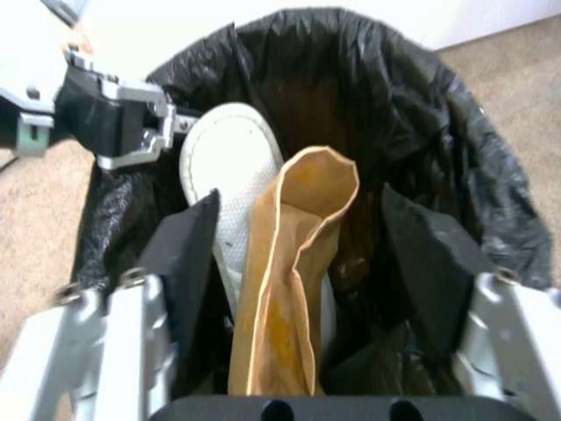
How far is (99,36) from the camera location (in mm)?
526

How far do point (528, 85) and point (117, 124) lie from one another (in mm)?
1142

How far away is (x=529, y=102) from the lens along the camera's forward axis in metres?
0.847

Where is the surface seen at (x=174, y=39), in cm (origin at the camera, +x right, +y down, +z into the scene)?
(-22.1, -26.5, 57.5)

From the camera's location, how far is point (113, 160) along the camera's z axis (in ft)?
0.555

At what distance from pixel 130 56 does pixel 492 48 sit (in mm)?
1092

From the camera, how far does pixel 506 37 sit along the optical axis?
959 mm

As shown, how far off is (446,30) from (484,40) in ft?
0.795

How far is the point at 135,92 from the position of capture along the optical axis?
171 millimetres

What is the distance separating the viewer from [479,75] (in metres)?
0.891

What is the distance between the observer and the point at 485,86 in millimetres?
870

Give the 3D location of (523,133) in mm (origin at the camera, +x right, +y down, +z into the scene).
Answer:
(680, -167, 796)

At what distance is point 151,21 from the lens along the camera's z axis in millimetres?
538

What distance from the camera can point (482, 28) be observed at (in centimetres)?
88.1

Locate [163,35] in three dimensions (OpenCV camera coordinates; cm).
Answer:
(-23.8, -26.5, 56.3)
